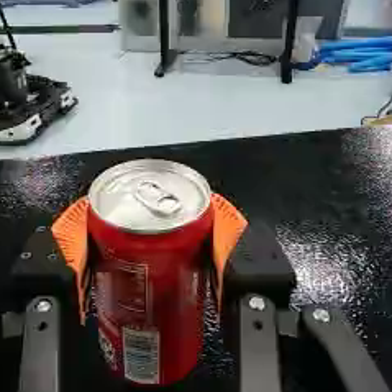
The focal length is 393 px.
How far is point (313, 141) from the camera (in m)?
0.418
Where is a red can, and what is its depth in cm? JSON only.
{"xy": [151, 277], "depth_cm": 16.4}
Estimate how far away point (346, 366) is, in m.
0.105
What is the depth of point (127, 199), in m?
0.172
